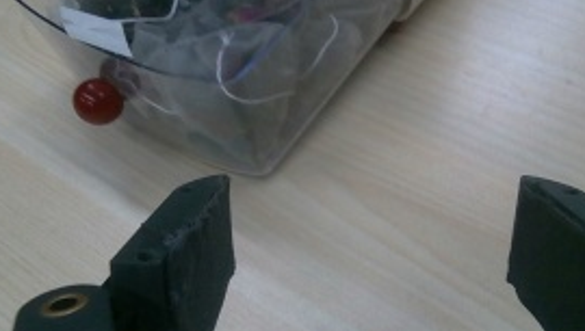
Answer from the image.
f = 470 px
Compute the depth of pixel <380, 306> in camera coordinates. Measure in inches.
6.2 in.
How far from pixel <18, 288> is pixel <358, 228>? Measure in inches.
4.8 in.
Do you see a red knob anywhere? Yes or no?
Yes.
